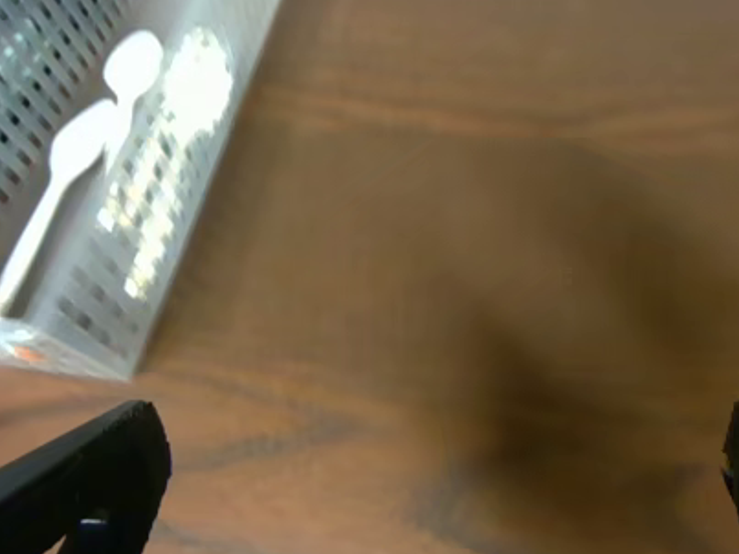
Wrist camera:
Along the camera's viewing axis, the white spoon at (76,151) is 36.2 centimeters out.
The TCP must translate sideways to align with the white spoon at (76,151), by 22.2 centimeters to the left.
